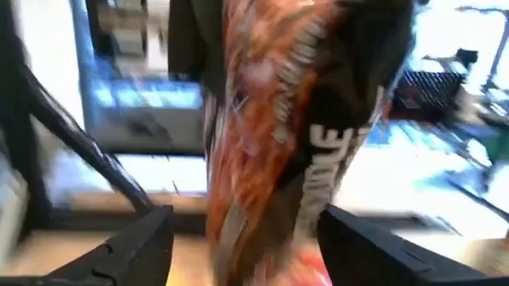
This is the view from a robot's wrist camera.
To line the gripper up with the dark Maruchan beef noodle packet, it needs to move 1.2 centimetres right.
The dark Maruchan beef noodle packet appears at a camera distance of 6.9 centimetres.
